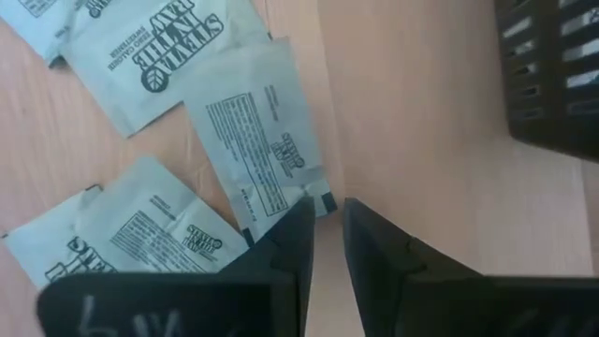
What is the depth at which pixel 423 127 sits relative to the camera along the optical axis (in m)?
0.108

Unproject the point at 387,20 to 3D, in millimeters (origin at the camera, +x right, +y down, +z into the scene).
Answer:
(31, -52, 104)

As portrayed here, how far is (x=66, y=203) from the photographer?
3.96 inches

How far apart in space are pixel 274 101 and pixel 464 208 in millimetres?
80

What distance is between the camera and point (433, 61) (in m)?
0.106

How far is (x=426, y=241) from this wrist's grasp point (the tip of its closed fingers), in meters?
0.037

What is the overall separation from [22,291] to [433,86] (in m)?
0.159

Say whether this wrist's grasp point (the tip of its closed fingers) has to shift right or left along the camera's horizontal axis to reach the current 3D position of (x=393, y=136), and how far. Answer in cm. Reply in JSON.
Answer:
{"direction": "right", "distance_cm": 2.3}

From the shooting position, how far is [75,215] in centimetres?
10.1

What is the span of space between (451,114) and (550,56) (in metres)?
0.031

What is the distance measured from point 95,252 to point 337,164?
3.49 inches

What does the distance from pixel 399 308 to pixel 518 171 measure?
0.271 feet

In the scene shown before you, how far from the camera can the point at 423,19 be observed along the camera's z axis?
10.5cm

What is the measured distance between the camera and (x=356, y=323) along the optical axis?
4.39 inches

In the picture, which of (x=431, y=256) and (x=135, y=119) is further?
(x=135, y=119)

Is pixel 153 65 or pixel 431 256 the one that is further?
pixel 153 65

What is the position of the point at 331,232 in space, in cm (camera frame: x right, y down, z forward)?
(1.2, 2.2, 10.8)

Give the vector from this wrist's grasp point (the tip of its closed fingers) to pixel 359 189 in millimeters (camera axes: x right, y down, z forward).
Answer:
(11, -12, -2)

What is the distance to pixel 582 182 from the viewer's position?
114 mm

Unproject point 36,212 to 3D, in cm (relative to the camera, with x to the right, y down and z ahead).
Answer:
(-8.8, 1.4, 10.0)

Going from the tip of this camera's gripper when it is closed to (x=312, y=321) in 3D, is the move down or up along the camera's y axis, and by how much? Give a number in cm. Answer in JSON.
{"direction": "down", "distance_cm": 3.7}

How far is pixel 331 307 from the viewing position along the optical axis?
4.34 inches

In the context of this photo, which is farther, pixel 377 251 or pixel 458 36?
pixel 458 36

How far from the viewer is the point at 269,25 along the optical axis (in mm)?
101

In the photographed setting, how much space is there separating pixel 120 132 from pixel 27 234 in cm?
4.6
